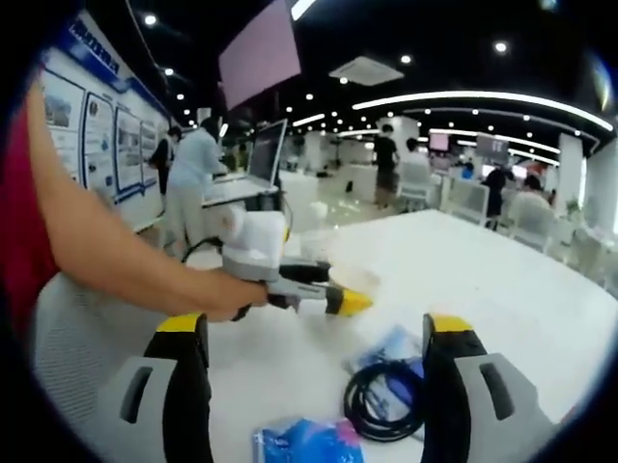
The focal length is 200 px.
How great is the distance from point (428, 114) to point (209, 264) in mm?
5712

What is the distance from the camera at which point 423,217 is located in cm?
90.5

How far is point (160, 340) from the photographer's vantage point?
2.52 inches

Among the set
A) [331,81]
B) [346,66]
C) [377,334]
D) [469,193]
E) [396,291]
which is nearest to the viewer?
[377,334]

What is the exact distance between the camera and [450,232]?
70.9cm

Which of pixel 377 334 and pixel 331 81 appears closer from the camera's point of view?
pixel 377 334

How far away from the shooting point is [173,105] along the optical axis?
3093mm

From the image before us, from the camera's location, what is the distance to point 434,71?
2.276 m

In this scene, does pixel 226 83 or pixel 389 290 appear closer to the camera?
pixel 389 290

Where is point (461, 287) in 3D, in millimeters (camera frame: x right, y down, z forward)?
(347, 141, 374)

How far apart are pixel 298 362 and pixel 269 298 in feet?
0.383

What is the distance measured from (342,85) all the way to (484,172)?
3.293m

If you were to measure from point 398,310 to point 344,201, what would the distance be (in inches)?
155.42

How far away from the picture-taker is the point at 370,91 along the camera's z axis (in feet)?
12.371

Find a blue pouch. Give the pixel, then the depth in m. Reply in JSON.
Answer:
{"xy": [398, 349], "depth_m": 0.239}

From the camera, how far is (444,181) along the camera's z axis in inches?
117.40

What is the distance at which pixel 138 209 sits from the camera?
2.285 meters

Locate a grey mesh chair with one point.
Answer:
[82,333]

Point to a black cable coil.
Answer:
[379,402]

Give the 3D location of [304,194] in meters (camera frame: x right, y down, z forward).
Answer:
(-0.089, -0.350, 2.112)

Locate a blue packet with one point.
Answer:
(303, 447)
